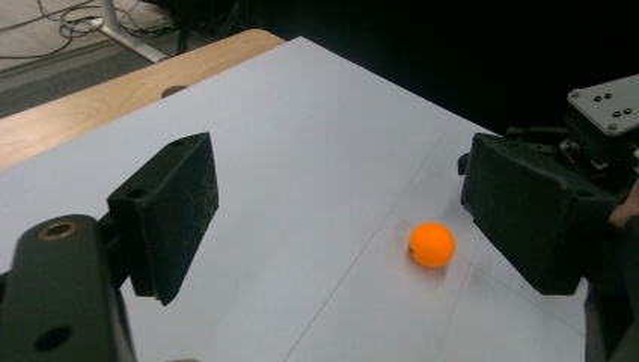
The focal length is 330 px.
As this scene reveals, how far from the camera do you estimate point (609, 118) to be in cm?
25.5

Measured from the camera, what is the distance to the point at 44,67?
1462 mm

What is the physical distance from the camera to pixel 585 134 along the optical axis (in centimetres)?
27.7

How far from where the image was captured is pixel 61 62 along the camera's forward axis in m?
1.506

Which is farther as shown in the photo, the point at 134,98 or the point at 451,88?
the point at 451,88

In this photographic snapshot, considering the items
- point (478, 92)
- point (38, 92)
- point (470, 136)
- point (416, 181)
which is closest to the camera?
point (416, 181)

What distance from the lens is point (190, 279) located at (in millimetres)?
254

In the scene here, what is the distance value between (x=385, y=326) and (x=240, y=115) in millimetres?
288

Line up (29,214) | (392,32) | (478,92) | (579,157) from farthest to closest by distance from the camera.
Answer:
(392,32)
(478,92)
(579,157)
(29,214)

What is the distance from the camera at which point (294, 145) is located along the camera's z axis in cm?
38.6

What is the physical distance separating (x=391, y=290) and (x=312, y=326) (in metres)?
0.077

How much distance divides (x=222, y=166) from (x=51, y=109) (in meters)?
0.231

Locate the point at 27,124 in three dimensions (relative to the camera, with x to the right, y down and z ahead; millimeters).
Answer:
(-324, -63, 362)

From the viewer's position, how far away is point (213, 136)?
372 millimetres

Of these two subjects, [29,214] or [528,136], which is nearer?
[29,214]

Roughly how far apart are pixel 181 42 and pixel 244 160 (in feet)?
5.671

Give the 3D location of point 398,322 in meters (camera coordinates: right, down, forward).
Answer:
(0.066, 0.115, 0.264)

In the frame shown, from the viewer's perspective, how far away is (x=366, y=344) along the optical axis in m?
0.247

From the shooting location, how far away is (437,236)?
28.4cm

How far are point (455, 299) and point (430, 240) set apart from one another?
60 mm

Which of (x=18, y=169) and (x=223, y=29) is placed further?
(x=223, y=29)

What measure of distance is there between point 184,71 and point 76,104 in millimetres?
150

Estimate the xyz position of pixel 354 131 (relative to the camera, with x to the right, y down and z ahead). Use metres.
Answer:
(0.049, -0.064, 0.428)
